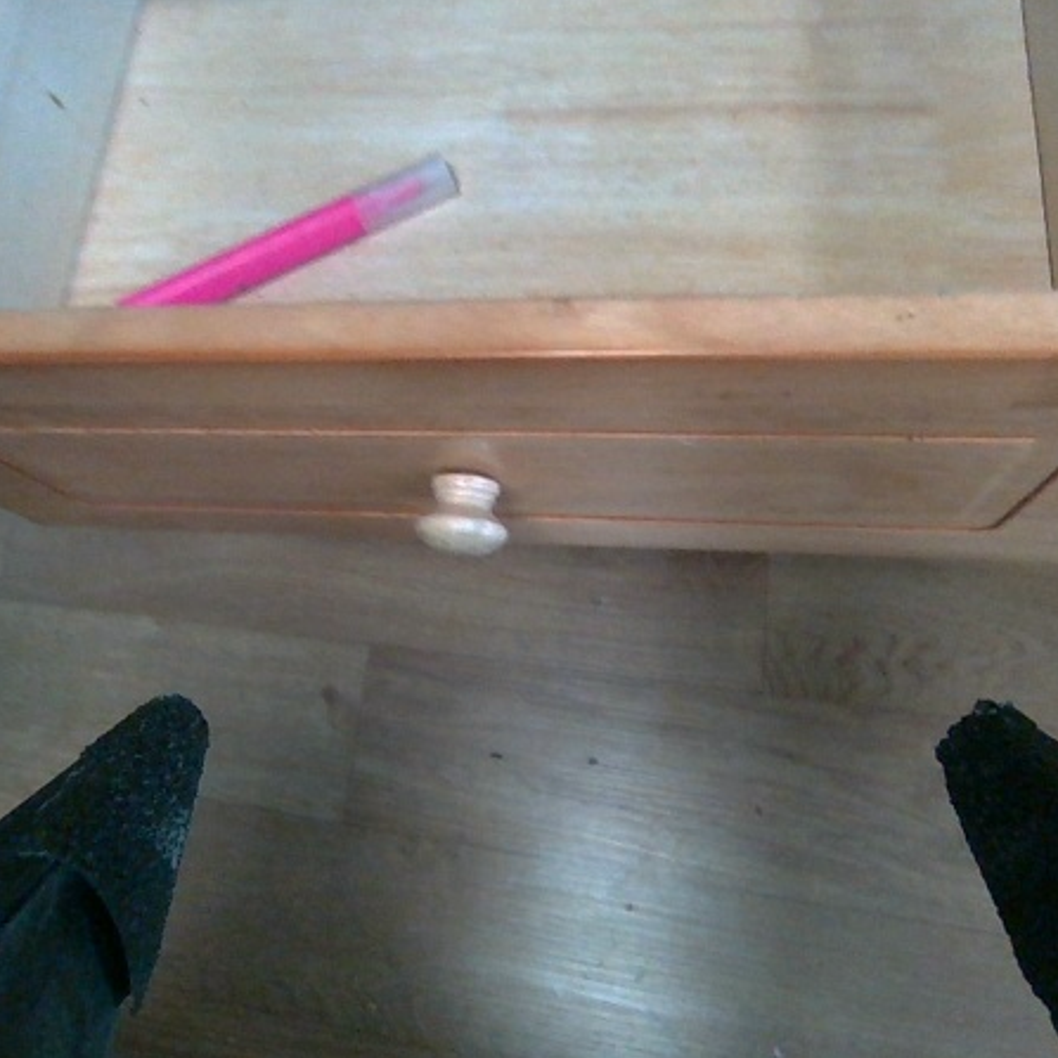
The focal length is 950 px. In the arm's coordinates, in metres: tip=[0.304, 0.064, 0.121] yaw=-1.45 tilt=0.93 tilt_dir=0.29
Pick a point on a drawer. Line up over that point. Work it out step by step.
Drawer: pixel (829, 252)
Spot straight below the gripper: (666, 862)
Offset right in the picture ≈ 0.069 m
Offset up in the picture ≈ 0.168 m
Picture right, in the arm's axes = (cos(yaw), sin(yaw)) = (cos(-1.45), sin(-1.45)) = (0.121, -0.993)
Picture up, in the arm's axes = (-sin(yaw), cos(yaw)) = (0.993, 0.121)
Move = offset right * picture right + offset up * picture up = 0.069 * (0.121, -0.993) + 0.168 * (0.993, 0.121) = (0.175, -0.048) m
Goal = tip + move = (0.304, 0.064) + (0.175, -0.048) = (0.479, 0.016) m
Length of the move = sqrt(0.175^2 + (-0.048)^2) = 0.181 m
Lined up before the move (within 0.02 m)? 0.181 >= 0.02, so no
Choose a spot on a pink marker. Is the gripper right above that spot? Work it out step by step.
Pink marker: pixel (271, 254)
Spot straight below the gripper: (666, 862)
Offset right in the picture ≈ -0.110 m
Offset up in the picture ≈ 0.182 m
Picture right, in the arm's axes = (cos(yaw), sin(yaw)) = (cos(-1.45), sin(-1.45)) = (0.121, -0.993)
Picture up, in the arm's axes = (-sin(yaw), cos(yaw)) = (0.993, 0.121)
Move = offset right * picture right + offset up * picture up = -0.110 * (0.121, -0.993) + 0.182 * (0.993, 0.121) = (0.167, 0.131) m
Goal = tip + move = (0.304, 0.064) + (0.167, 0.131) = (0.471, 0.195) m
Length of the move = sqrt(0.167^2 + 0.131^2) = 0.212 m
Lined up (within 0.02 m)? 0.212 >= 0.02, so no
